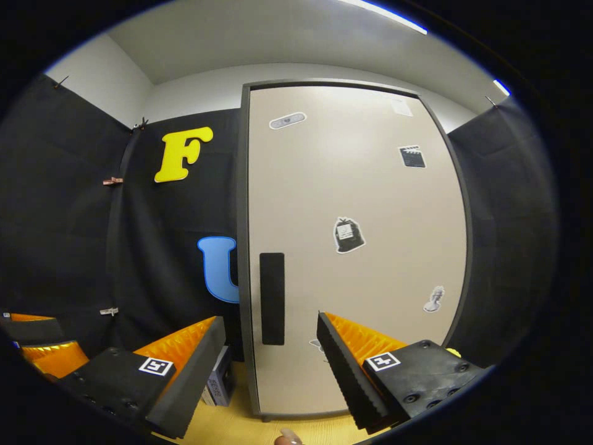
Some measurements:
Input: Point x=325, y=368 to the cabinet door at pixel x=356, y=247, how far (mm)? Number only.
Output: 233
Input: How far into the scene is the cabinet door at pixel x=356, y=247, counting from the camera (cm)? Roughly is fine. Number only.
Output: 26
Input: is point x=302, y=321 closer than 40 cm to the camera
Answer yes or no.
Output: Yes
